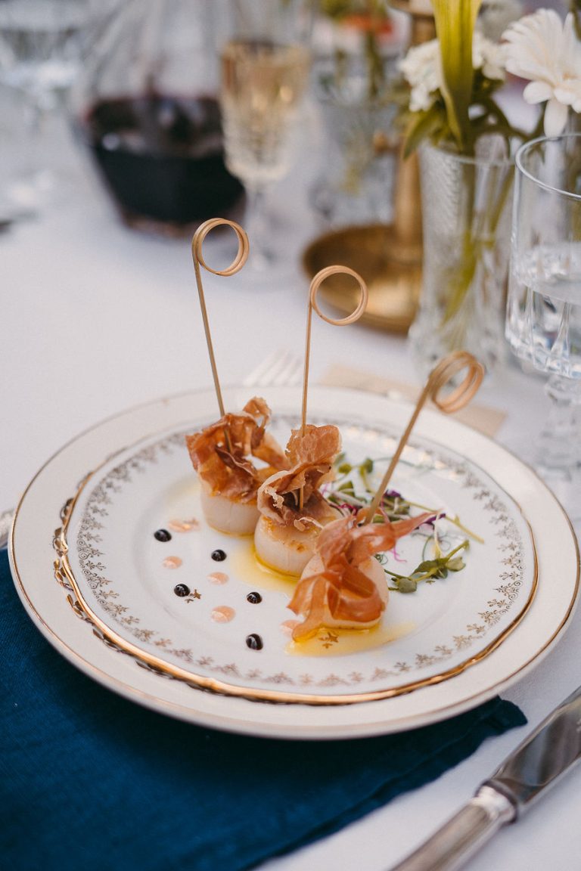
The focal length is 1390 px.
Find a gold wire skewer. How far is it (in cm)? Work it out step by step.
Location: (328, 320)
Edges: (299, 506), (340, 268)
Span in the image = sqrt((340 - 299)^2 + (506 - 268)^2) = 242 px
Physical span ≈ 10.6 cm
Depth = focal length * physical span / span in the image = 1390 * 10.6 / 242 = 60.9 cm
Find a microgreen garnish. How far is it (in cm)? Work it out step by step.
Location: (400, 511)
Edges: (335, 466), (459, 571)
Span in the image = sqrt((459 - 335)^2 + (571 - 466)^2) = 162 px
Physical span ≈ 7.9 cm
Depth = focal length * physical span / span in the image = 1390 * 7.9 / 162 = 67.8 cm
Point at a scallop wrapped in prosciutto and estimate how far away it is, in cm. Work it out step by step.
Location: (294, 508)
Edges: (277, 568), (321, 426)
Span in the image = sqrt((321 - 277)^2 + (568 - 426)^2) = 149 px
Physical span ≈ 6.8 cm
Depth = focal length * physical span / span in the image = 1390 * 6.8 / 149 = 63.4 cm
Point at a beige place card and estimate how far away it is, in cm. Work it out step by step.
Location: (411, 394)
Edges: (326, 371), (500, 423)
Span in the image = sqrt((500 - 326)^2 + (423 - 371)^2) = 182 px
Physical span ≈ 10.6 cm
Depth = focal length * physical span / span in the image = 1390 * 10.6 / 182 = 81.0 cm
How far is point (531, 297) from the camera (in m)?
0.702
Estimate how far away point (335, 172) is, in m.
1.007
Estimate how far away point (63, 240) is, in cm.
98.2
